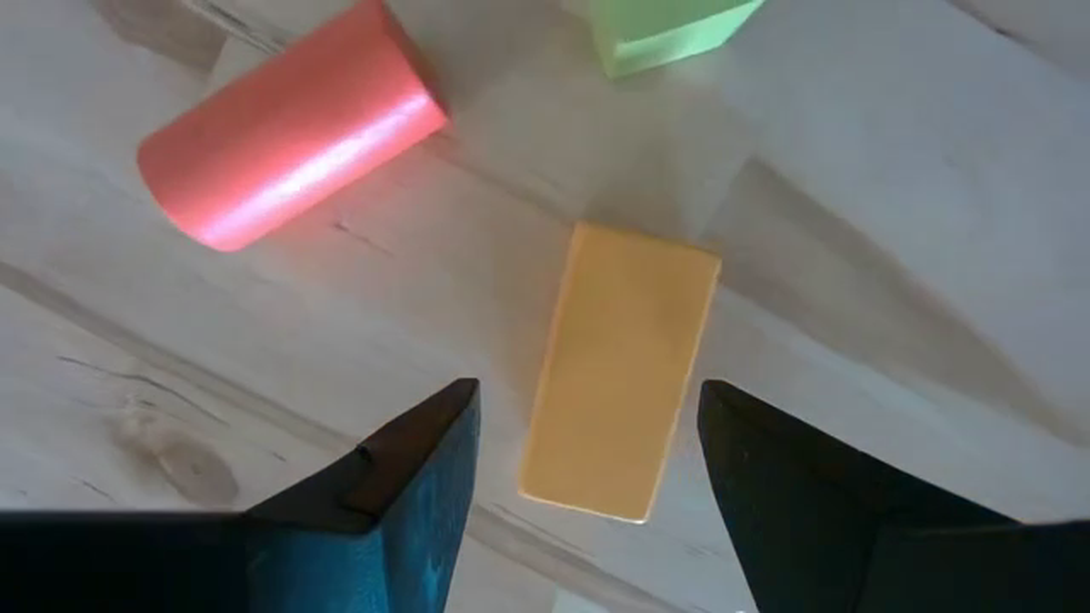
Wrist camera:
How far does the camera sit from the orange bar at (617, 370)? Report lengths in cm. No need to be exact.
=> Depth: 12cm.
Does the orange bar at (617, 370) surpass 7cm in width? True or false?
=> false
